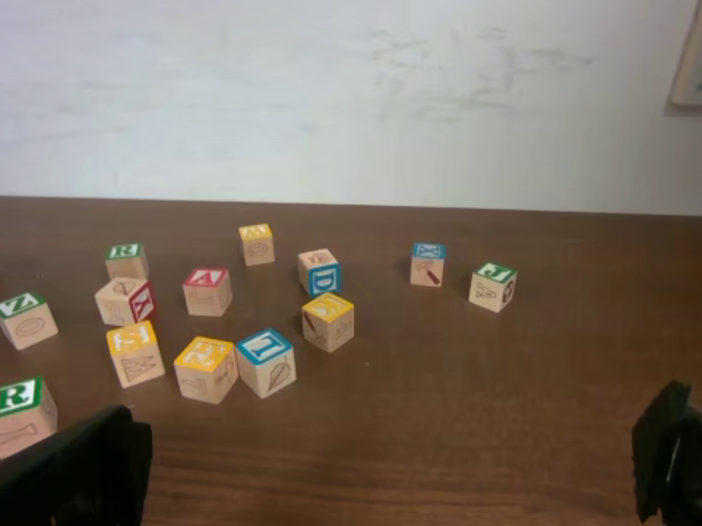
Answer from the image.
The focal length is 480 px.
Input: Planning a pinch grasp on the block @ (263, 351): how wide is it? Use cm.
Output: I'd say 4.3 cm.
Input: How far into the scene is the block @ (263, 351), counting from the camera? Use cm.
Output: About 33.0 cm.
